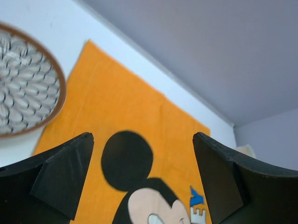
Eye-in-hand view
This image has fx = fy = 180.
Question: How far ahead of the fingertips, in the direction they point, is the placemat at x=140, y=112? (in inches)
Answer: 9.6

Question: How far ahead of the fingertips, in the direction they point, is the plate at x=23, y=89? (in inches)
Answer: 6.2

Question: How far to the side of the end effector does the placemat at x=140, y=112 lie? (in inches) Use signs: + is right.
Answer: -0.8

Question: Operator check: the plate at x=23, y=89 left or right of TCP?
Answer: left

